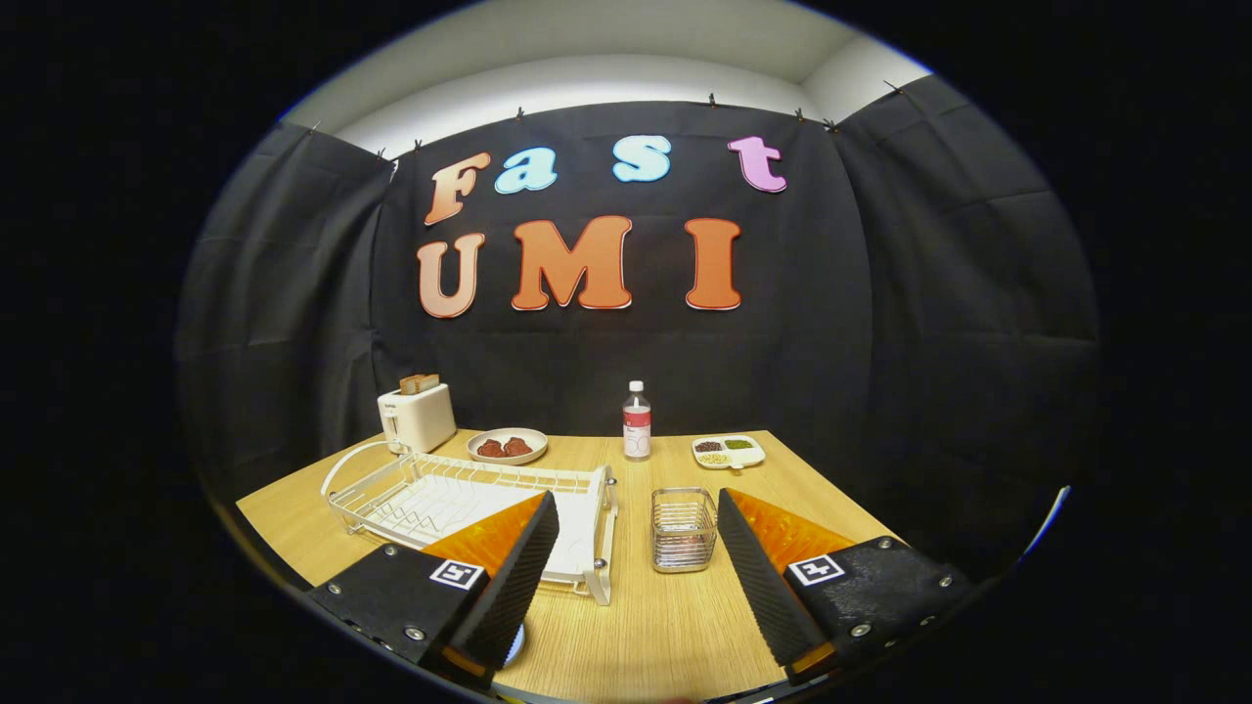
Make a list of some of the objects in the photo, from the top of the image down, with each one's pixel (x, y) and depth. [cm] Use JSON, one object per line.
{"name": "pink letter", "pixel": [754, 156], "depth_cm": 75.6}
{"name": "blue letter", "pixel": [643, 158], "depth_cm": 79.1}
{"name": "blue letter", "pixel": [531, 169], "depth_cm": 82.5}
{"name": "orange letter", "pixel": [459, 178], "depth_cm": 85.2}
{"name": "orange letter", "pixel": [598, 251], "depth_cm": 83.2}
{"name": "orange letter", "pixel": [713, 289], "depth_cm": 82.3}
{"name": "orange letter", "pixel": [436, 304], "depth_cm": 91.1}
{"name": "plastic bottle", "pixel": [637, 412], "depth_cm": 63.7}
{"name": "white toaster", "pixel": [422, 421], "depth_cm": 63.0}
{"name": "white dish rack", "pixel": [415, 501], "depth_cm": 40.7}

